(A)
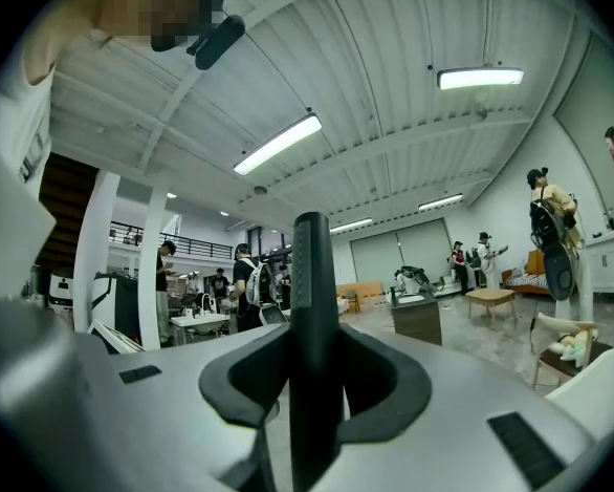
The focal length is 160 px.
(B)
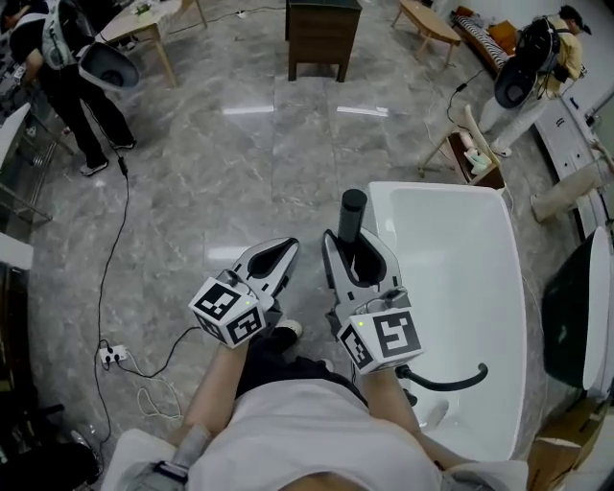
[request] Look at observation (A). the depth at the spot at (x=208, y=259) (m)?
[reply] 6.63
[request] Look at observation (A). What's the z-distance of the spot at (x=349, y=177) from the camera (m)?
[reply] 2.71
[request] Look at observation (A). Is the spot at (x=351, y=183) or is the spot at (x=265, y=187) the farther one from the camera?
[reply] spot at (x=351, y=183)
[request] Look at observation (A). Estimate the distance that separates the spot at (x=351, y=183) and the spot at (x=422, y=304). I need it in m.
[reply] 2.48
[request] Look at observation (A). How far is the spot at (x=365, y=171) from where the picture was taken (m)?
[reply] 2.58
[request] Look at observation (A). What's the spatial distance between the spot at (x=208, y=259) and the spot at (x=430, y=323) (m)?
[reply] 7.84
